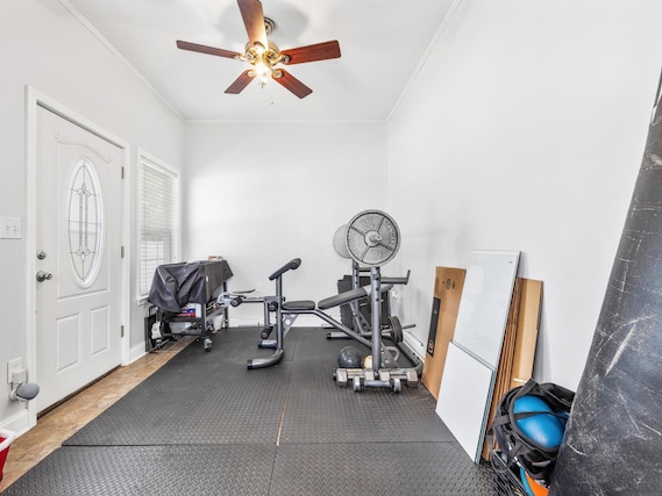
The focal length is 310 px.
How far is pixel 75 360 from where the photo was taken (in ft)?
7.67

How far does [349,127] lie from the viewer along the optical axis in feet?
13.9

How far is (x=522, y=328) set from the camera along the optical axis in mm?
1519

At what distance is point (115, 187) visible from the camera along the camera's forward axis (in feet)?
9.18

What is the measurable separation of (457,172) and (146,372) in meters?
3.15

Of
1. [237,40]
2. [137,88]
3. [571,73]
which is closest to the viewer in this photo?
[571,73]

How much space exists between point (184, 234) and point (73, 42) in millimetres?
2331

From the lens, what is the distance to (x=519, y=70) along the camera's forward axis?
5.38 ft

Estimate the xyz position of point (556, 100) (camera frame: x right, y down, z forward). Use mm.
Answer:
(1033, -676, 1395)

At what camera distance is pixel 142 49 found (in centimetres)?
270

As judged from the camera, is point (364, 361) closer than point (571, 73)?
No

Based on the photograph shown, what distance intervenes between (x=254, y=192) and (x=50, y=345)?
2.69 meters

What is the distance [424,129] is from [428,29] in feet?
2.61

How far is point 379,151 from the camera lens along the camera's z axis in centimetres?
426

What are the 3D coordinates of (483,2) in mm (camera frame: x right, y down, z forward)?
(974, -1569, 1950)

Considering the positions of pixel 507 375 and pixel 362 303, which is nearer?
pixel 507 375

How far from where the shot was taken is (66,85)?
2232 millimetres

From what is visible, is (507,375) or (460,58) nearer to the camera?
(507,375)

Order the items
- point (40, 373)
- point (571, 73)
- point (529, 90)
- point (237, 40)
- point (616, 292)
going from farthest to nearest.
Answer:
point (237, 40), point (40, 373), point (529, 90), point (571, 73), point (616, 292)

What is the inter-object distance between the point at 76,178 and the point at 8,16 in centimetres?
100

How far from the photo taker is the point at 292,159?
422 cm

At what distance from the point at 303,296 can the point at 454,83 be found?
9.86ft

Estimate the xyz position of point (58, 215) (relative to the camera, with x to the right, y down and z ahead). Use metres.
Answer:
(-1.96, -0.24, 2.21)
